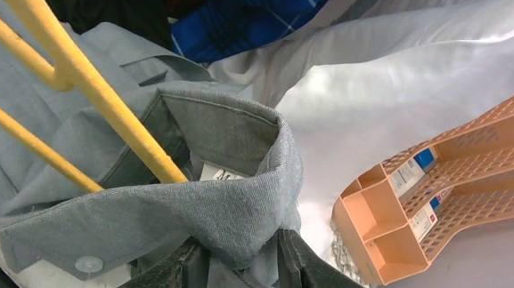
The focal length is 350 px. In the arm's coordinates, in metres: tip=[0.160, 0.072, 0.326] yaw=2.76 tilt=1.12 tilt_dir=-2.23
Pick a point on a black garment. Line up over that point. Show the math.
Black garment: pixel (128, 2)
Going straight down, the gripper lands at: (243, 233)
Gap right in the picture ≈ -0.016 m
Gap up in the picture ≈ 0.288 m
Picture right, in the arm's axes = (cos(yaw), sin(yaw)) = (cos(2.76), sin(2.76)) = (-0.928, 0.372)
Picture up, in the arm's axes = (-sin(yaw), cos(yaw)) = (-0.372, -0.928)
Move = gap right * picture right + gap up * picture up = -0.016 * (-0.928, 0.372) + 0.288 * (-0.372, -0.928) = (-0.092, -0.273) m
Target = tip + move = (0.160, 0.072) + (-0.092, -0.273) = (0.068, -0.201) m
Length of the move = sqrt((-0.092)^2 + (-0.273)^2) = 0.288 m
Lined up before moving (within 0.02 m)? 0.288 >= 0.02, so no
